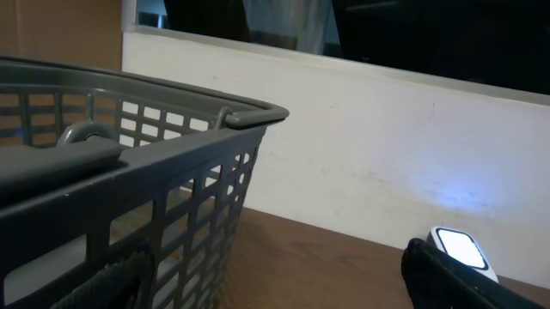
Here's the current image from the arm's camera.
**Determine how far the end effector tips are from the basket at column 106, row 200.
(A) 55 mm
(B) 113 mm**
A

